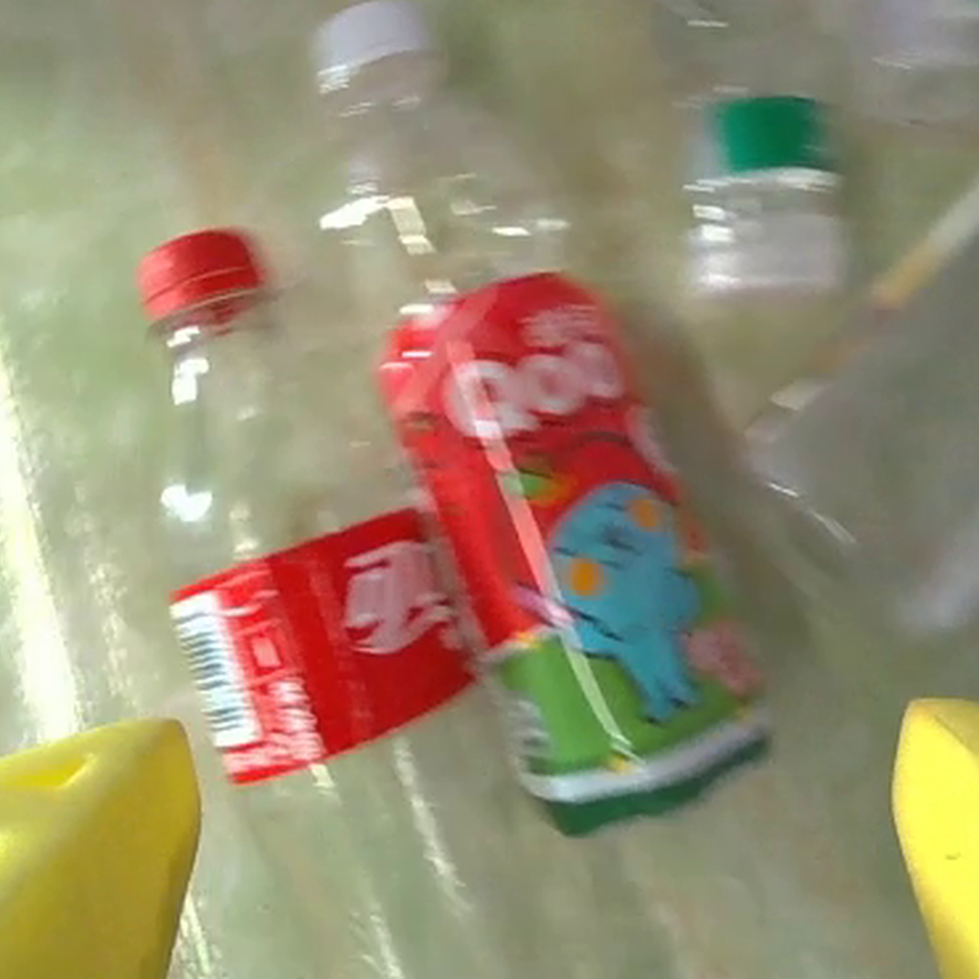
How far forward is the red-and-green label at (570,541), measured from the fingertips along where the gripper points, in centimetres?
I'd say 12.0 centimetres.
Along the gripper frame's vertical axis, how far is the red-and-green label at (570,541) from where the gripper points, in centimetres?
Go 6.0 centimetres down.
